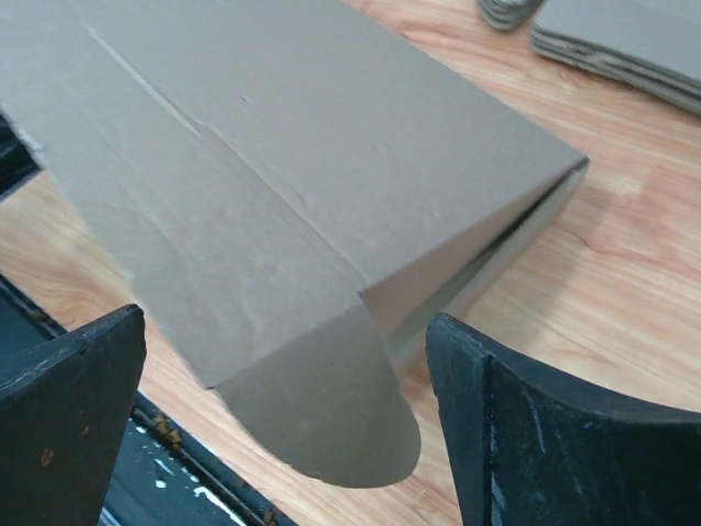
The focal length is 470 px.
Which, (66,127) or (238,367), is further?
(66,127)

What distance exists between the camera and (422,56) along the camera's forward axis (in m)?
0.29

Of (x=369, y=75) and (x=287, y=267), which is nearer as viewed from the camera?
(x=287, y=267)

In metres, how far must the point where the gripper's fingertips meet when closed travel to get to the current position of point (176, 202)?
0.06

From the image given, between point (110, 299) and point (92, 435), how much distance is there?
314mm

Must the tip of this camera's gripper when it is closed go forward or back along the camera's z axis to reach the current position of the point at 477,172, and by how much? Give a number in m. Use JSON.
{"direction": "forward", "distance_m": 0.083}

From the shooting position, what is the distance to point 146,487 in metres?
0.33

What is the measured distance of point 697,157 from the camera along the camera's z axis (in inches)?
12.19

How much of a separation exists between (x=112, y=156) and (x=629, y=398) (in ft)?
0.55

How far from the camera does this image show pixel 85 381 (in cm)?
10.3

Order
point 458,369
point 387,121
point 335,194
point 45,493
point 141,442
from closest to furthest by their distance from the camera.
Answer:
point 45,493
point 458,369
point 335,194
point 387,121
point 141,442

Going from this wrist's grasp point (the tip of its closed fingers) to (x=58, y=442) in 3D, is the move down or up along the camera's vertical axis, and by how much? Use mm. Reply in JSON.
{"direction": "down", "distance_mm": 20}

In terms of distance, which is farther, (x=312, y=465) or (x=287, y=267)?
(x=287, y=267)

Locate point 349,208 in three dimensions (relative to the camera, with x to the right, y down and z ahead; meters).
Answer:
(-0.001, -0.021, 0.185)

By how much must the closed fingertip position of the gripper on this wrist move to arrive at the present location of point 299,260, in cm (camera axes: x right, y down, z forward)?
(0.4, -1.8, 1.0)

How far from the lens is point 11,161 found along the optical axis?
0.27m

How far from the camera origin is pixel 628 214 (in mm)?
310

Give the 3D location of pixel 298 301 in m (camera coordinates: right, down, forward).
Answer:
(-0.017, 0.012, 0.146)

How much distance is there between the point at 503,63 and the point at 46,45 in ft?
0.98

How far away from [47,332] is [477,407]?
414 mm

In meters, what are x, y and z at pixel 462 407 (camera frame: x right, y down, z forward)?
(0.026, 0.034, 0.115)

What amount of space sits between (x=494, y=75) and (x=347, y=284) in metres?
0.27

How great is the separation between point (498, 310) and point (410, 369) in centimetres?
6.8

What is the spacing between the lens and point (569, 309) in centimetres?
30.3

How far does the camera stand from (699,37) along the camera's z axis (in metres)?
0.31

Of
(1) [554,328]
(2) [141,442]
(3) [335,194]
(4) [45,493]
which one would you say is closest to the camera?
(4) [45,493]

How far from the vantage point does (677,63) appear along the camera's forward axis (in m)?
0.30
